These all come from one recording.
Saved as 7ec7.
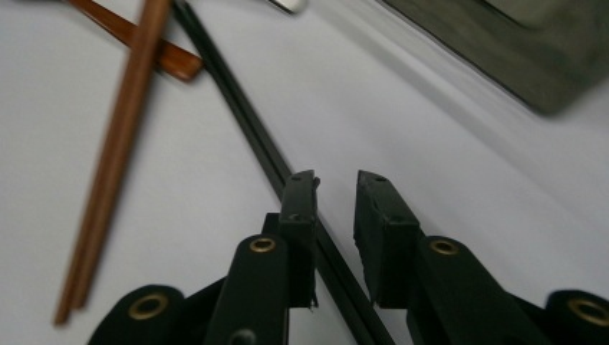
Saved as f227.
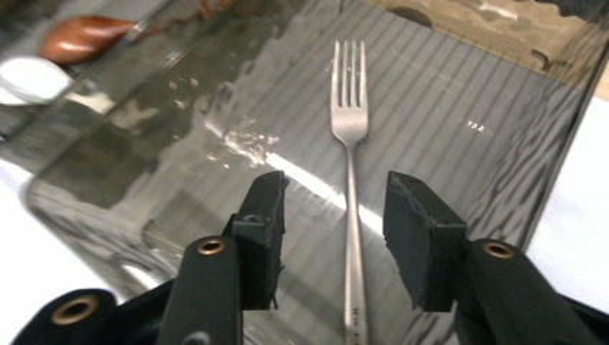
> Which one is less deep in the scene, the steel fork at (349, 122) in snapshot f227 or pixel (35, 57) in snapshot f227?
The steel fork at (349, 122) in snapshot f227
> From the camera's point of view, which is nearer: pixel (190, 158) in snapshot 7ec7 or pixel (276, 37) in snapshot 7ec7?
Pixel (190, 158) in snapshot 7ec7
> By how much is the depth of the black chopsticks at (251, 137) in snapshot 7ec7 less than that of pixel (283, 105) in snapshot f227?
61 millimeters
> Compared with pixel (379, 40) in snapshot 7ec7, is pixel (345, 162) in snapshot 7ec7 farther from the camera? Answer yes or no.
No
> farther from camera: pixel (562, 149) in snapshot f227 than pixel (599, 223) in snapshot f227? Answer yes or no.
No
